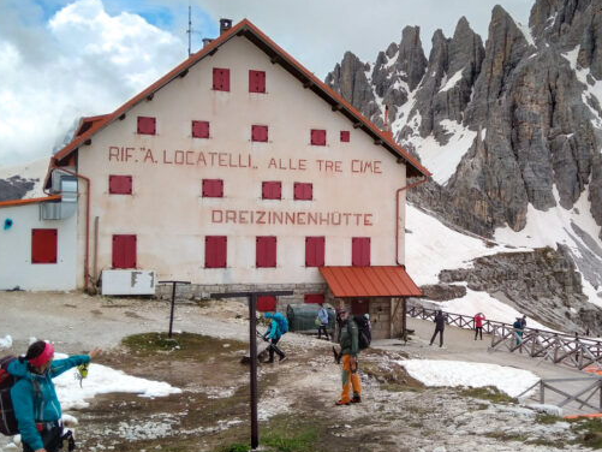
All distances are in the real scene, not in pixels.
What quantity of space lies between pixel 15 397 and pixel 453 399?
8.18 metres

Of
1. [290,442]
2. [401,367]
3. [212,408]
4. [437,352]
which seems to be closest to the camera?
[290,442]

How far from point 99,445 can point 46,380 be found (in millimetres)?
3491

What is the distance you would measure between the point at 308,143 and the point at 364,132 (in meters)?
2.99

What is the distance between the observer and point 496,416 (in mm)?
10372

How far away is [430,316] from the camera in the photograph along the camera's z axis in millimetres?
41218

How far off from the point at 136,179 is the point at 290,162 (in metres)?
7.05

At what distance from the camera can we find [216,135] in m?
29.5

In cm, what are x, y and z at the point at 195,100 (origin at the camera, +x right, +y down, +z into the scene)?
(-483, -586, 2932)

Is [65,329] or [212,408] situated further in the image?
[65,329]

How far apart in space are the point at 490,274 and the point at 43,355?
5936cm

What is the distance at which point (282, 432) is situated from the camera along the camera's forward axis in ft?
33.8

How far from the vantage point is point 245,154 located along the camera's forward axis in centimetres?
2968

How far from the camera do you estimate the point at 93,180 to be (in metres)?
28.3

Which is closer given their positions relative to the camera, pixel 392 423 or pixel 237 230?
pixel 392 423

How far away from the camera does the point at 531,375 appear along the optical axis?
21.4 metres

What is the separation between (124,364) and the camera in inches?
645

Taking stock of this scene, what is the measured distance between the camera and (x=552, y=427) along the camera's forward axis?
9.46 meters

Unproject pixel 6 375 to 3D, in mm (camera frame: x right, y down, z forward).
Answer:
(-2947, 1514, 6628)

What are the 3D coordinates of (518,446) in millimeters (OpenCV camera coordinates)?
(3228, 3275, 8812)

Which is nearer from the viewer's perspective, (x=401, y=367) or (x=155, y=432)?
(x=155, y=432)

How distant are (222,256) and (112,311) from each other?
6.30m

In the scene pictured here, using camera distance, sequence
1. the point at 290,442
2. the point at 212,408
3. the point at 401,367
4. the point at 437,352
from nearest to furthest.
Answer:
the point at 290,442 < the point at 212,408 < the point at 401,367 < the point at 437,352
